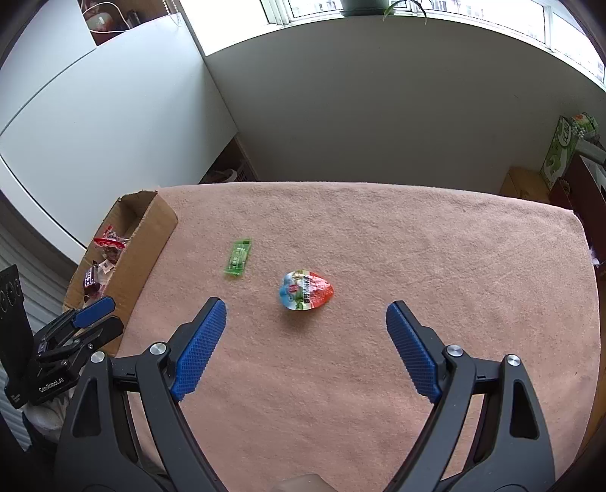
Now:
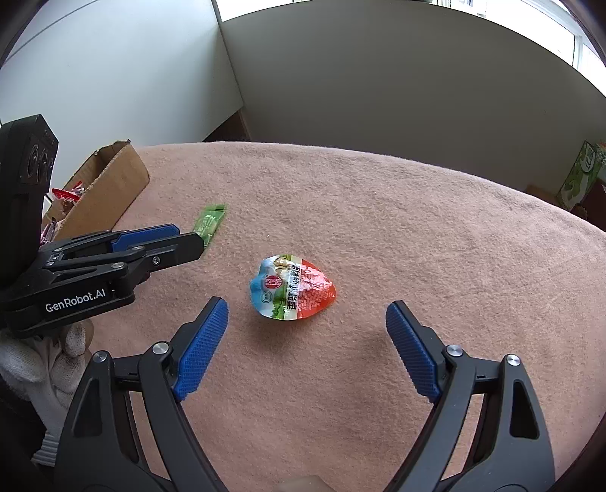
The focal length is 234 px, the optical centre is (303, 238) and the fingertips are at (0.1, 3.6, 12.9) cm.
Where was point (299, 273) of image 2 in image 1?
[308, 281]
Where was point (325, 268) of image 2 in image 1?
[325, 275]
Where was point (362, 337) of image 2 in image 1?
[353, 315]
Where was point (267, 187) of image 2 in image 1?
[278, 221]
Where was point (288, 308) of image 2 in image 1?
[304, 303]
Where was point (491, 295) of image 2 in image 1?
[442, 280]
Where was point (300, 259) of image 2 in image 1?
[308, 271]
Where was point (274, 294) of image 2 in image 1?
[295, 295]
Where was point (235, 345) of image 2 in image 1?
[273, 332]
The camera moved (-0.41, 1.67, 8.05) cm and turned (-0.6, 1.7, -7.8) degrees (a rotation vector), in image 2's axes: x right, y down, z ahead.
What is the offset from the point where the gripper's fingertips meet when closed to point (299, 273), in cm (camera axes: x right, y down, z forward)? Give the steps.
Match in image 1: (308, 281)
Lens distortion: small
Corrected for the turn = (308, 281) rotated by (0.6, -1.7, 7.8) degrees = (295, 278)
Shift in y = 278 - 273 = 5 px, too small to triangulate
Estimated depth ≈ 13.1 cm
Right of the camera = (x - centre x) × depth / focal length = (299 - 303) × 13.1 / 234 = -0.2 cm
Down from the camera = (y - centre y) × depth / focal length = (273 - 238) × 13.1 / 234 = 2.0 cm
From the fingertips = (right, down, depth) - fingertips = (-0.2, 2.0, 13.1) - (0.1, 3.6, 12.9) = (-0.3, -1.6, 0.2) cm
Between the fingers? maybe
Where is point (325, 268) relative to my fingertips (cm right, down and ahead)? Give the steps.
Match in image 1: (325, 275)
Lens distortion: small
Corrected for the turn = (325, 275) rotated by (0.6, -1.7, 7.8) degrees = (313, 275)
Shift in x = 313 - 325 = -12 px
Pixels from centre = 313 - 303 = 10 px
Depth = (focal length × move right - pixels from centre × move ahead) / shift = (234 × (-0.41) - 10 × 8.05) / (-12) = (-95.94 - 80.5) / (-12) = -176.44 / (-12) = 14.7 cm
Right of the camera = (x - centre x) × depth / focal length = (325 - 303) × 14.7 / 234 = 1.4 cm
Down from the camera = (y - centre y) × depth / focal length = (268 - 238) × 14.7 / 234 = 1.9 cm
From the fingertips = (right, down, depth) - fingertips = (1.4, 1.9, 14.7) - (0.1, 3.6, 12.9) = (1.3, -1.7, 1.8) cm
Between the fingers? no
